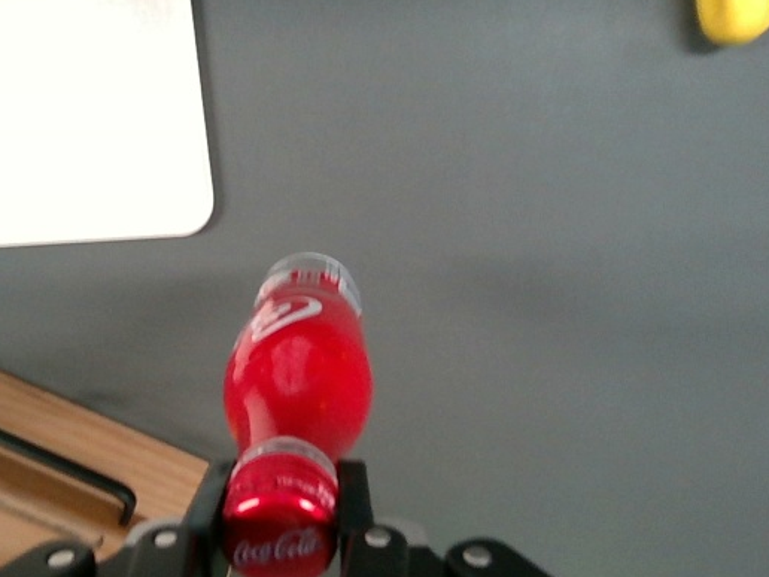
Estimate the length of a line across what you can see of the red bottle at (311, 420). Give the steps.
Physical size ≈ 4.4 cm
Edge pixels: (228, 420), (365, 420)
Size in the image = 365 - 228 = 137 px
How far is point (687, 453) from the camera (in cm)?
59.7
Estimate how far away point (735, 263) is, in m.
0.53
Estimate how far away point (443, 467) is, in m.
0.61
